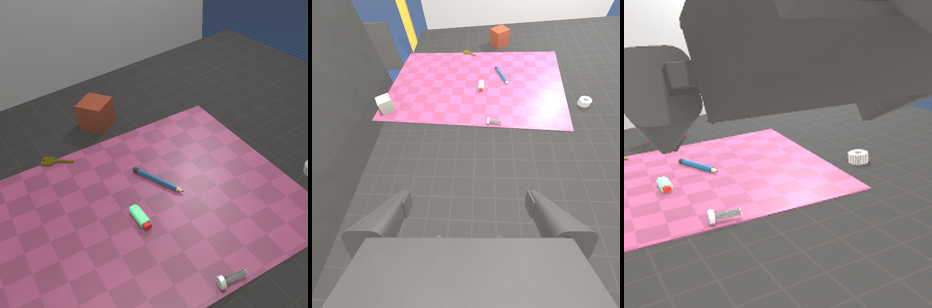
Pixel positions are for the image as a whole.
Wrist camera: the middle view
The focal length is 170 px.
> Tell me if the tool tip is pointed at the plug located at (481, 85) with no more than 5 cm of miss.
no
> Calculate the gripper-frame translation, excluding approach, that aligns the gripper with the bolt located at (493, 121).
The offset is 5.9 cm to the right and 0.3 cm up.
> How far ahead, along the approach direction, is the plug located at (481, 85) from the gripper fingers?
Close to 38.3 cm.
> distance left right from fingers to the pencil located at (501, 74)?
9.7 cm to the right or so.
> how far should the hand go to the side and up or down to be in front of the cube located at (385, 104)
Move 21.3 cm to the left and 3.5 cm up.
